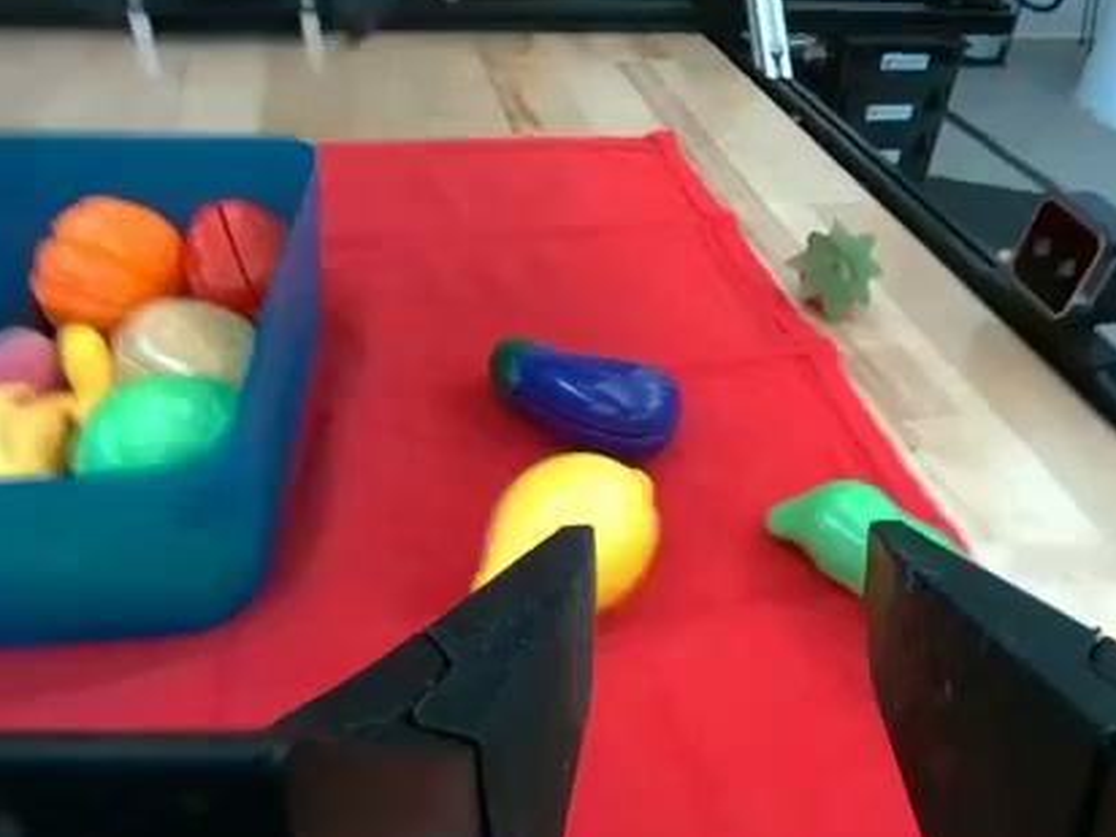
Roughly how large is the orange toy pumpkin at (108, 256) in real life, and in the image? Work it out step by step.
Actual span ≈ 4.6 cm
Opposite edges: (97, 325), (118, 199)
Span in pixels = √((118 - 97)² + (325 - 199)²) = 128 px
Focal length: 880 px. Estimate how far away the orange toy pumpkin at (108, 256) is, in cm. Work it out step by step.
Depth = focal length · actual span / span in pixels = 880 · 4.6 / 128 = 31.6 cm
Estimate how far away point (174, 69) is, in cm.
54.9
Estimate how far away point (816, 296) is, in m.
0.398
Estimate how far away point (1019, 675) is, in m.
0.068
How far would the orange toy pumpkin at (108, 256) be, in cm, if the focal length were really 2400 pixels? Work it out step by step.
Depth = focal length · actual span / span in pixels = 2400 · 4.6 / 128 = 86.2 cm
